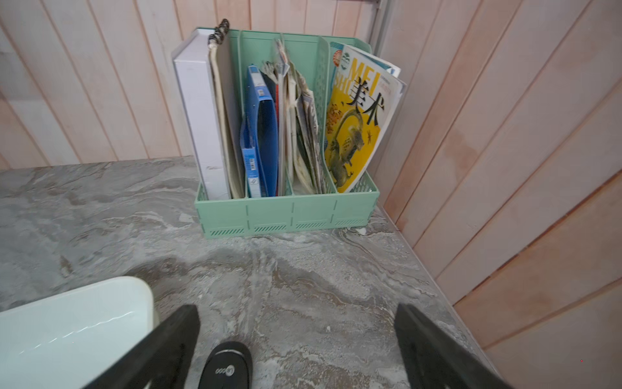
gripper tip distance to the mint-green file holder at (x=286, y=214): 30.3 centimetres
